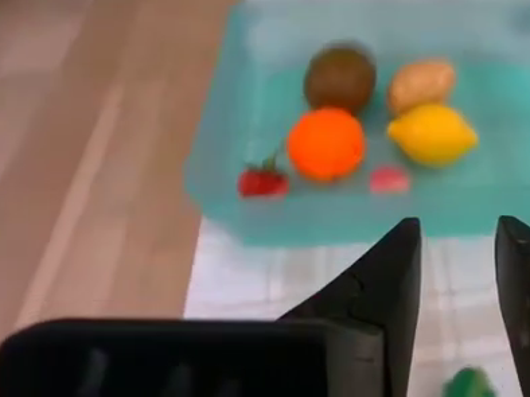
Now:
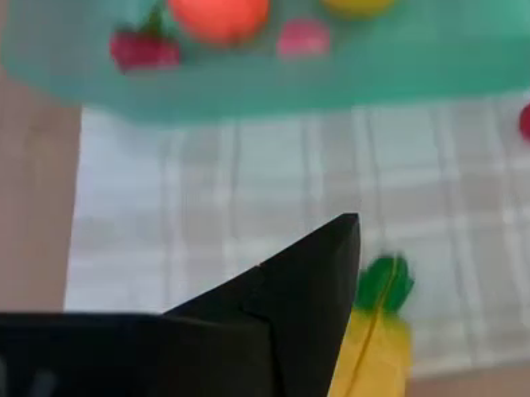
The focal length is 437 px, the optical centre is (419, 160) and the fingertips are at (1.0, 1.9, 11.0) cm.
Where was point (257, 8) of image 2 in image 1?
[356, 156]
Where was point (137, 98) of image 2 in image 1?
[253, 220]
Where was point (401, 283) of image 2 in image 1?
[485, 394]
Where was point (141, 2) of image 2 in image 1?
[263, 149]
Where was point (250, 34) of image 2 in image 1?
[348, 175]
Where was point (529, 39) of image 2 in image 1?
out of view
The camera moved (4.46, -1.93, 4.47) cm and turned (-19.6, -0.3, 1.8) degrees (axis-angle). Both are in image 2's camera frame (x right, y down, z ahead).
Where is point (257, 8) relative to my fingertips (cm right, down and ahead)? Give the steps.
Same point in image 1: (356, 156)
Lens distortion: small
Corrected for the turn = (356, 156) rotated by (19.6, 0.3, -1.8) degrees = (352, 2)
Disparity in x = 352 - 257 = 95 px
Pixels from centre = 352 - 419 = -67 px
Depth = (focal length * move right - pixels from centre * move ahead) / disparity = (437 * 4.46 - (-67) * 4.47) / 95 = (1949.02 - (-299.49)) / 95 = 2248.51 / 95 = 23.7 cm
Right of the camera = (x - centre x) * depth / focal length = (257 - 419) * 23.7 / 437 = -8.8 cm
Down from the camera = (y - centre y) * depth / focal length = (8 - 160) * 23.7 / 437 = -8.2 cm
Offset = (right, down, depth) - fingertips = (-8.8, -8.2, 23.7) - (1.0, 1.9, 11.0) = (-9.8, -10.1, 12.7) cm
Between the fingers? no
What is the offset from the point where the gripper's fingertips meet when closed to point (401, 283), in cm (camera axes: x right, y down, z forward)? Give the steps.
Same point in image 1: (485, 394)
Lens distortion: small
Corrected for the turn = (485, 394) rotated by (19.6, 0.3, -1.8) degrees = (484, 224)
Disparity in x = 484 - 401 = 83 px
Pixels from centre = 484 - 419 = 65 px
Depth = (focal length * move right - pixels from centre * move ahead) / disparity = (437 * 4.46 - 65 * 4.47) / 83 = (1949.02 - 290.55) / 83 = 1658.47 / 83 = 20.0 cm
Right of the camera = (x - centre x) * depth / focal length = (401 - 419) * 20.0 / 437 = -0.8 cm
Down from the camera = (y - centre y) * depth / focal length = (283 - 160) * 20.0 / 437 = 5.6 cm
Offset = (right, down, depth) - fingertips = (-0.8, 5.6, 20.0) - (1.0, 1.9, 11.0) = (-1.8, 3.7, 9.0) cm
Between the fingers? no
